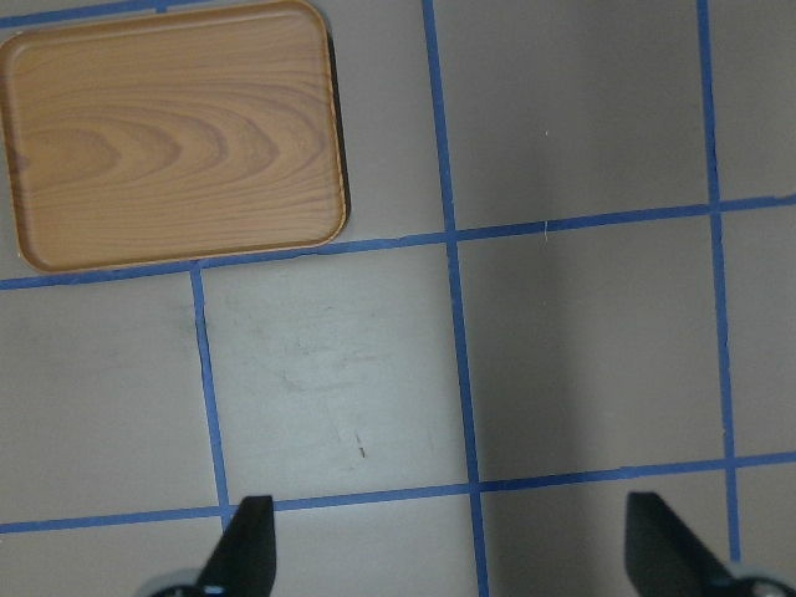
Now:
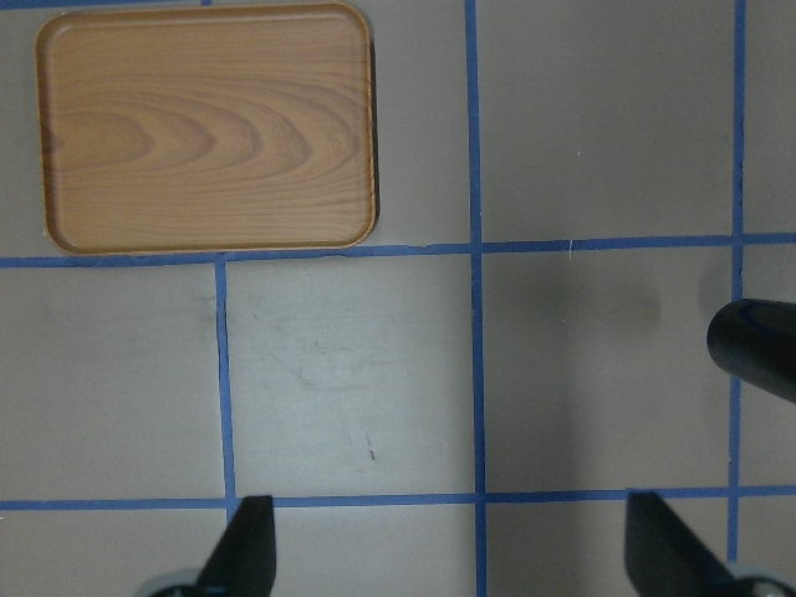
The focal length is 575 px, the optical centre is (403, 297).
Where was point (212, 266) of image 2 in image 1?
[187, 275]
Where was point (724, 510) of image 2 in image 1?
[722, 483]
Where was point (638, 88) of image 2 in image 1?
[602, 62]
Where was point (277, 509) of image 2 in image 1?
[274, 511]
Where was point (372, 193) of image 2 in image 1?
[341, 189]
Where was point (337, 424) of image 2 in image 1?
[325, 424]
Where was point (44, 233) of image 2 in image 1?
[18, 254]
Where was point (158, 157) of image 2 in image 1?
[125, 169]
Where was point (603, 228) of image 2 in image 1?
[578, 206]
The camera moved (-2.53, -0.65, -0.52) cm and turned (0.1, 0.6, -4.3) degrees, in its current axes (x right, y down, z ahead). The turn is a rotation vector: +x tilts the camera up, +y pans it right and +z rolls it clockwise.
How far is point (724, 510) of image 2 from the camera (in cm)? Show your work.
Same point in image 1: (722, 483)
Lens distortion: small
With the camera's turn undone = (722, 483) rotated by (-0.1, -0.6, 4.3) degrees = (700, 506)
Disparity in x = 700 - 724 = -24 px
Pixels from centre = 700 - 403 = 297 px
Depth = (focal length * move right - pixels from centre * move ahead) / disparity = (575 * (-2.53) - 297 * (-0.52)) / (-24) = (-1454.75 - (-154.44)) / (-24) = -1300.31 / (-24) = 54.2 cm
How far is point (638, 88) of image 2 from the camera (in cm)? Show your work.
Same point in image 1: (602, 62)
Lens distortion: small
With the camera's turn undone = (602, 62) rotated by (-0.1, -0.6, 4.3) degrees = (612, 79)
Disparity in x = 612 - 638 = -26 px
Pixels from centre = 612 - 403 = 209 px
Depth = (focal length * move right - pixels from centre * move ahead) / disparity = (575 * (-2.53) - 209 * (-0.52)) / (-26) = (-1454.75 - (-108.68)) / (-26) = -1346.07 / (-26) = 51.8 cm
